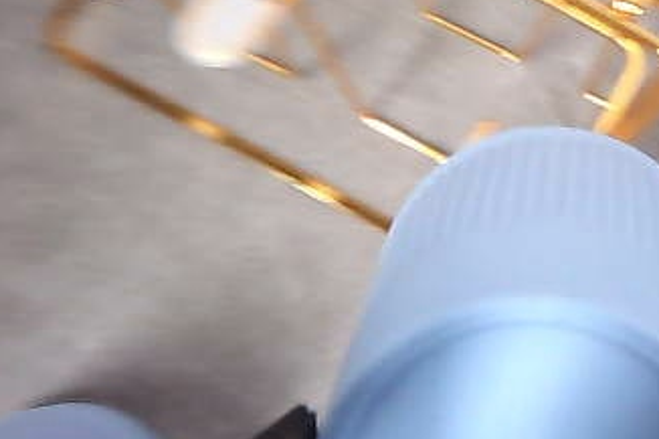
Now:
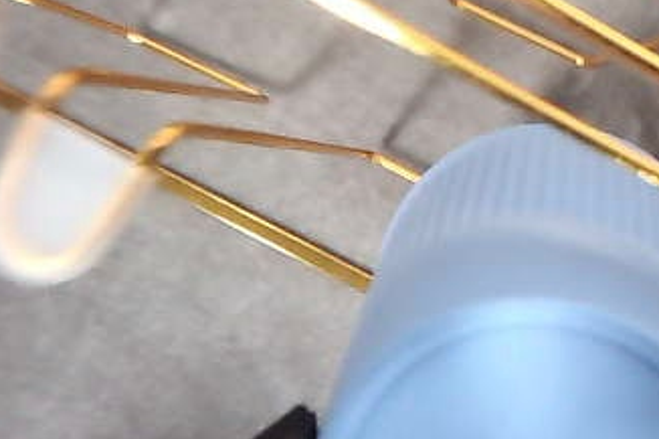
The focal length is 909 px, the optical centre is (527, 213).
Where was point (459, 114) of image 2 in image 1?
[428, 94]
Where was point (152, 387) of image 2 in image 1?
[194, 284]
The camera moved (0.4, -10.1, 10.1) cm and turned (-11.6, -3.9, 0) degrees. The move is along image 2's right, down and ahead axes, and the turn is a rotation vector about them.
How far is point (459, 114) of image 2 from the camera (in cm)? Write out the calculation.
Match in image 1: (428, 94)
Lens distortion: small
Corrected for the turn = (428, 94) rotated by (11.6, 3.9, 0) degrees = (487, -100)
Shift in y = -100 - 114 = -214 px
Pixels from centre = -100 - 213 = -313 px
Depth = (focal length × move down - pixels from centre × move ahead) / shift = (909 × (-10.1) - (-313) × 10.1) / (-214) = (-9180.9 - (-3161.3)) / (-214) = -6019.6 / (-214) = 28.1 cm
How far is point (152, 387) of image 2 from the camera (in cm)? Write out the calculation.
Match in image 1: (194, 284)
Lens distortion: small
Corrected for the turn = (194, 284) rotated by (11.6, 3.9, 0) degrees = (261, 100)
Shift in y = 100 - 387 = -287 px
Pixels from centre = 100 - 213 = -113 px
Depth = (focal length × move down - pixels from centre × move ahead) / shift = (909 × (-10.1) - (-113) × 10.1) / (-287) = (-9180.9 - (-1141.3)) / (-287) = -8039.6 / (-287) = 28.0 cm
